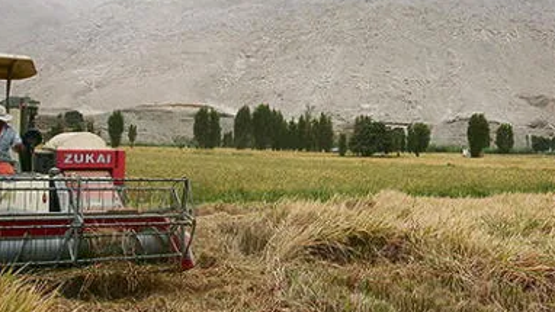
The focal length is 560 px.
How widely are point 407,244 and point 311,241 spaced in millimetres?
1276

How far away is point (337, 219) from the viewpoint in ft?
25.3

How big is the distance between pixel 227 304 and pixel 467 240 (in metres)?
3.38

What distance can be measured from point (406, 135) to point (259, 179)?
54.8 metres

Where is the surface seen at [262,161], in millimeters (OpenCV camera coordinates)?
(-797, 323, 30989)

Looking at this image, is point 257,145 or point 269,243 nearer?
point 269,243

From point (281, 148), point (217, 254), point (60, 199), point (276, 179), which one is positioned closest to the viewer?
point (60, 199)

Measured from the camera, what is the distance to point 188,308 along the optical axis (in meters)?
5.15

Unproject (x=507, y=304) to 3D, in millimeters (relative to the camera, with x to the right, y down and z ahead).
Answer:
(2287, 1473, 5429)

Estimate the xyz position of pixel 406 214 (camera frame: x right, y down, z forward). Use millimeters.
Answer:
(2053, 928, 8825)

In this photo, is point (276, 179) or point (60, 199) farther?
point (276, 179)

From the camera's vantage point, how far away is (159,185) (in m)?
16.1

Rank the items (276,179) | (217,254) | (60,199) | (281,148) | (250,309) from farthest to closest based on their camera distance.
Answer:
(281,148)
(276,179)
(217,254)
(60,199)
(250,309)

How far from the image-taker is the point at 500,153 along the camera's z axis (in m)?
67.6

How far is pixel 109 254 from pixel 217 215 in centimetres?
555

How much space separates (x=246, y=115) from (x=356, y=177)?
47.0m

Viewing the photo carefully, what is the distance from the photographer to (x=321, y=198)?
14578 mm

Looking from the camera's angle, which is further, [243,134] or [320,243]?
[243,134]

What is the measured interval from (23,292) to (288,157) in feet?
115

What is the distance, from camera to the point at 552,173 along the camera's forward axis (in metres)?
27.0

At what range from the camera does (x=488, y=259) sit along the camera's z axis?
21.4 feet

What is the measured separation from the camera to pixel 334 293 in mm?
5123

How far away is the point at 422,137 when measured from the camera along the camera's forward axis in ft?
210
